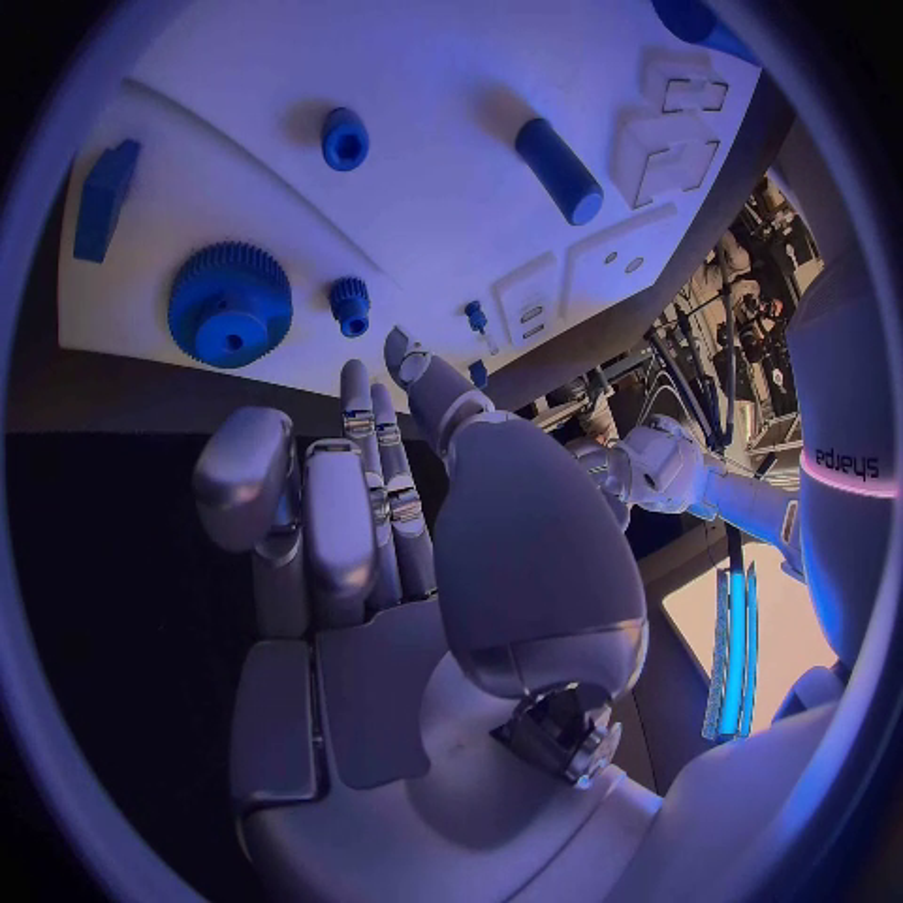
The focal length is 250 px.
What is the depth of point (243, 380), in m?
0.15
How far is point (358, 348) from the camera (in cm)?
18.5
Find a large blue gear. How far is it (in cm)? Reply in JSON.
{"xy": [230, 303], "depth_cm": 7.9}
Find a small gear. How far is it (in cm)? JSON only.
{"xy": [352, 300], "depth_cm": 12.1}
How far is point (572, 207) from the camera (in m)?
0.07
